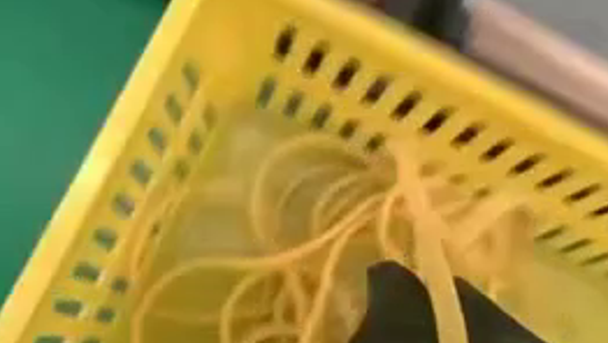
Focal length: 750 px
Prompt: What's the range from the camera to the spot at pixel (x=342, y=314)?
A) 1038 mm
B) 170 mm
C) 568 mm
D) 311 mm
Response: B) 170 mm

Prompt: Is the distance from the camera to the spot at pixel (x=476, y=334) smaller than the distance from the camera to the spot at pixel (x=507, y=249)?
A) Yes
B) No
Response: A) Yes

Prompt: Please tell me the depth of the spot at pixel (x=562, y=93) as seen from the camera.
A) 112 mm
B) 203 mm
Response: B) 203 mm

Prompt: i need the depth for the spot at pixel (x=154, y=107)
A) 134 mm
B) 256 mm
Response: A) 134 mm

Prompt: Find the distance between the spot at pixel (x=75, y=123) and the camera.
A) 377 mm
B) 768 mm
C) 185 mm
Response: C) 185 mm

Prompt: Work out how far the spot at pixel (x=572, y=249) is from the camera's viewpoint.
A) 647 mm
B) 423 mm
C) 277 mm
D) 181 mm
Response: D) 181 mm

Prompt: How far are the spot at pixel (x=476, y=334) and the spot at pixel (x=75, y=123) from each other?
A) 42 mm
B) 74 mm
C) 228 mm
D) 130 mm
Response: D) 130 mm

